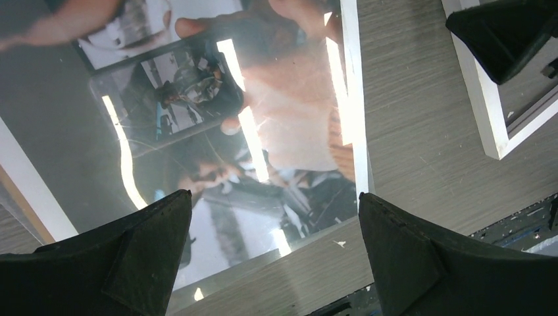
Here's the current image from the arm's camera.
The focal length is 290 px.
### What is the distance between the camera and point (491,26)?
Around 8.7 inches.

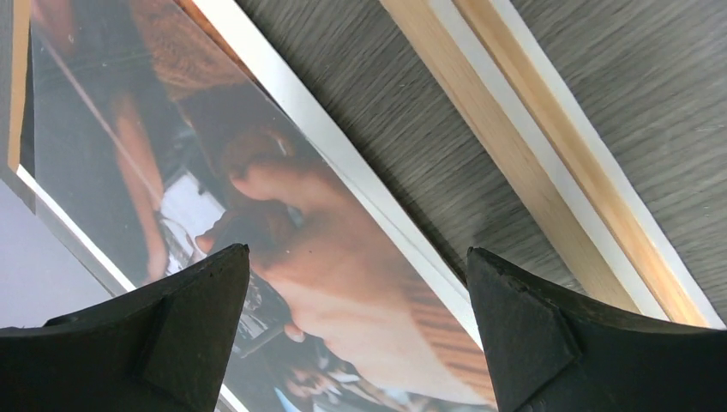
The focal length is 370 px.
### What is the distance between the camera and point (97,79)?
Around 8.4 inches.

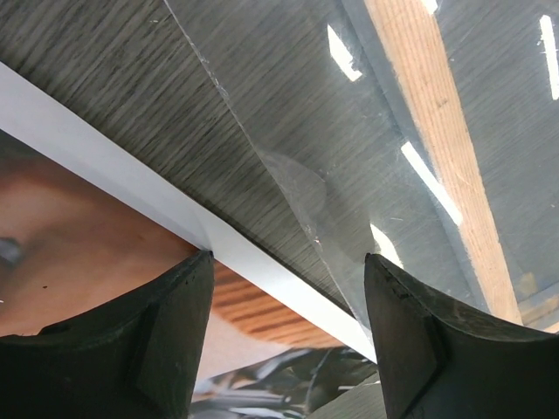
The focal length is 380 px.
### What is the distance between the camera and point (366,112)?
Around 5.0 inches.

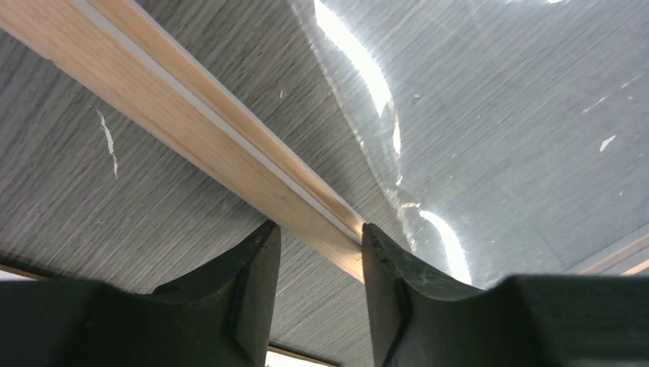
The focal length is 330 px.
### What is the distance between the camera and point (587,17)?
Around 5.1 inches.

